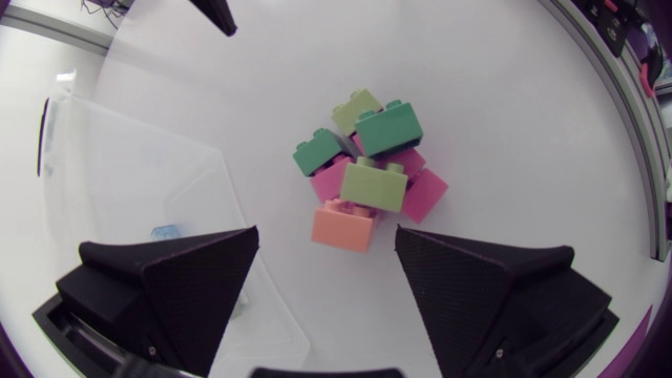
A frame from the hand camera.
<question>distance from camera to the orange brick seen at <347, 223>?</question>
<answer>0.120 meters</answer>
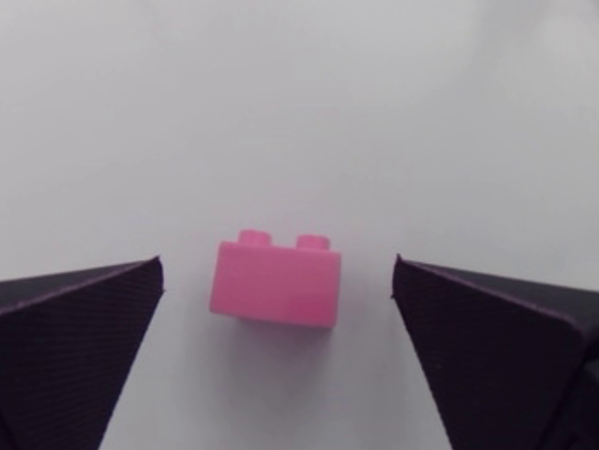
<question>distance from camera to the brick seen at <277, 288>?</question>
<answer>0.097 meters</answer>
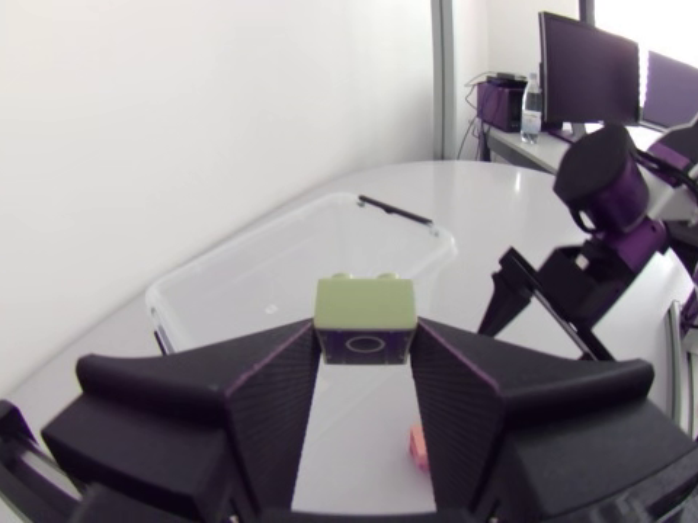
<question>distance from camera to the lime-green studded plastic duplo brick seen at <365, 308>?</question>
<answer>0.094 meters</answer>
